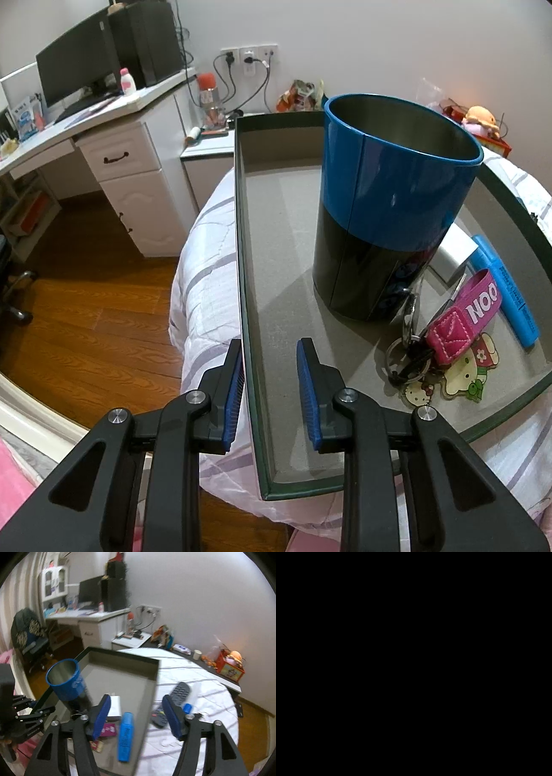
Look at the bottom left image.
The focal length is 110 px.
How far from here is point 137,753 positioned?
155 millimetres

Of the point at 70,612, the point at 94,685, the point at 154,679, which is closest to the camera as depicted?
the point at 94,685

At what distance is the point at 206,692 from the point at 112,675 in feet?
0.96

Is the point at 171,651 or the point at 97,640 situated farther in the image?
the point at 171,651

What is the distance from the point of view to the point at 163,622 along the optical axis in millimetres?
1046

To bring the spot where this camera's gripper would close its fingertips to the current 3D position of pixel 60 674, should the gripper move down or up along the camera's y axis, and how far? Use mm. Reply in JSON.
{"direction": "up", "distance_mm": 28}

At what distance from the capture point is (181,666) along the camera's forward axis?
0.36 m

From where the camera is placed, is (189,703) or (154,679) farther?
(154,679)

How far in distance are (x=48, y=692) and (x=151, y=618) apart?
1.16m

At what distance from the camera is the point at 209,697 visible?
0.845 feet

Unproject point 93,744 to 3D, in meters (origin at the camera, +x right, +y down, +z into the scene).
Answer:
(-0.082, 0.144, 0.155)

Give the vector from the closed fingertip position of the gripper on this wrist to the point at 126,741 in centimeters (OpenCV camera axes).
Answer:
(-1.9, 9.3, 3.3)

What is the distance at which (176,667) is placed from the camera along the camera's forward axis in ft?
1.15

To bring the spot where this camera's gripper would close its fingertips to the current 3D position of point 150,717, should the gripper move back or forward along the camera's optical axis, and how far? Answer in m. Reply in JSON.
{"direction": "forward", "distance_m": 0.084}

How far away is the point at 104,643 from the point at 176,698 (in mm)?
891

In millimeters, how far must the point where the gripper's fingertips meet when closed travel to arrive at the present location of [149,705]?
124

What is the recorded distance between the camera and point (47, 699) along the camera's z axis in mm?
178

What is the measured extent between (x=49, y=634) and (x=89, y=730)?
88.28 inches

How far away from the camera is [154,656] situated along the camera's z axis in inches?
15.44

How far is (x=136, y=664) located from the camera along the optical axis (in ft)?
0.99

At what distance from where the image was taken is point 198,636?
932mm

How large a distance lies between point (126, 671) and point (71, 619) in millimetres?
1049

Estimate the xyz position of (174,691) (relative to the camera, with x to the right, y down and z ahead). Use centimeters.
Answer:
(9.9, 5.5, 26.4)

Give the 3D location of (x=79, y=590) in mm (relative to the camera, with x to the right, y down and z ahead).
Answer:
(-797, -1139, 1027)

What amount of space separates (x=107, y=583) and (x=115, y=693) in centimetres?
99.7

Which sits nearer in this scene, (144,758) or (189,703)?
(144,758)

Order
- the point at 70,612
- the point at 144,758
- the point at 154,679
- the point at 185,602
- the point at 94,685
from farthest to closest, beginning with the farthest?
the point at 70,612 > the point at 185,602 > the point at 154,679 > the point at 94,685 > the point at 144,758
